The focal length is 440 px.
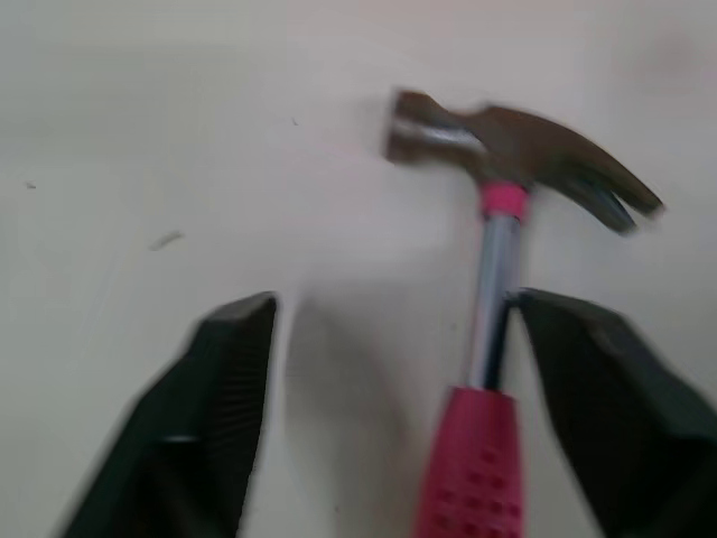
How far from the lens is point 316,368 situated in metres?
0.103

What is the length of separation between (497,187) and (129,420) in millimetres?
92

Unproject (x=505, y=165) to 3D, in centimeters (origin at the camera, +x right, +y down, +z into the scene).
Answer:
(3.6, -2.6, 10.9)

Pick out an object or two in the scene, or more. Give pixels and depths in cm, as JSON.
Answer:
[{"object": "steel-headed pink-handled hammer", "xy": [497, 213], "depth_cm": 10.8}]

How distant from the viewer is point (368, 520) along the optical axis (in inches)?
3.61

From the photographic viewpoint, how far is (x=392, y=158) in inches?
4.77

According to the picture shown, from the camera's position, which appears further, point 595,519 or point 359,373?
point 359,373

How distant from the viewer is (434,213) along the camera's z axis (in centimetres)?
11.6

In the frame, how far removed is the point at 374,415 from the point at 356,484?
0.049 ft

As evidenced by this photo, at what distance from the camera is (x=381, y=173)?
120 millimetres

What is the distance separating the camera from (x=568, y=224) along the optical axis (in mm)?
114

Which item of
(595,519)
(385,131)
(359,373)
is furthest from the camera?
(385,131)

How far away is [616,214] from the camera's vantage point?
11.2 cm

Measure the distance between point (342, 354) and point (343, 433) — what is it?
1.8 centimetres

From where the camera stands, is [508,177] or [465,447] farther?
[508,177]

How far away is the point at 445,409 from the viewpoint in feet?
0.310

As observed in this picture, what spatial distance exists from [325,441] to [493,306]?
49 millimetres

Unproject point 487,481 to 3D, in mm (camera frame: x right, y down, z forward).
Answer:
(25, 41, 85)
